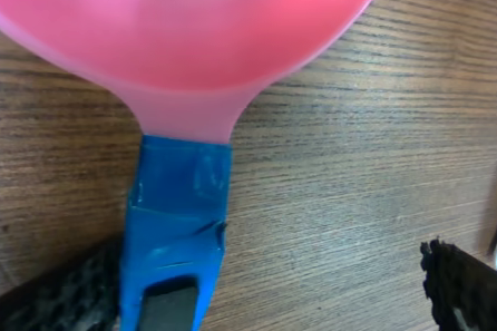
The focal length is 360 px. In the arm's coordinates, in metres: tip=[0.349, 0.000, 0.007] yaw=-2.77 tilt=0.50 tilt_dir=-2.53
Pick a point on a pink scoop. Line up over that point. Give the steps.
Pink scoop: pixel (182, 15)
Spot straight below the gripper: (244, 215)
Error right in the image ≈ -0.018 m
Error up in the image ≈ 0.061 m
Image right, in the arm's axes = (cos(yaw), sin(yaw)) = (cos(-2.77), sin(-2.77)) = (-0.932, -0.363)
Image up, in the arm's axes = (-sin(yaw), cos(yaw)) = (0.363, -0.932)
Move = error right * image right + error up * image up = -0.018 * (-0.932, -0.363) + 0.061 * (0.363, -0.932) = (0.039, -0.050) m
Target = tip + move = (0.349, 0.000) + (0.039, -0.050) = (0.388, -0.050) m
Distance to move = sqrt(0.039^2 + (-0.050)^2) = 0.063 m
Lined up to begin with (within 0.02 m)? 0.063 >= 0.02, so no
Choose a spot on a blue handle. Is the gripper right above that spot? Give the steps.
Blue handle: pixel (174, 237)
Spot straight below the gripper: (244, 215)
Error right in the image ≈ -0.027 m
Error up in the image ≈ 0.017 m (as if seen from straight overhead; perspective puts the point's pixel below the landing spot)
Image right, in the arm's axes = (cos(yaw), sin(yaw)) = (cos(-2.77), sin(-2.77)) = (-0.932, -0.363)
Image up, in the arm's axes = (-sin(yaw), cos(yaw)) = (0.363, -0.932)
Move = error right * image right + error up * image up = -0.027 * (-0.932, -0.363) + 0.017 * (0.363, -0.932) = (0.031, -0.006) m
Target = tip + move = (0.349, 0.000) + (0.031, -0.006) = (0.380, -0.006) m
Distance to move = sqrt(0.031^2 + (-0.006)^2) = 0.032 m
Lined up (within 0.02 m)? 0.032 >= 0.02, so no
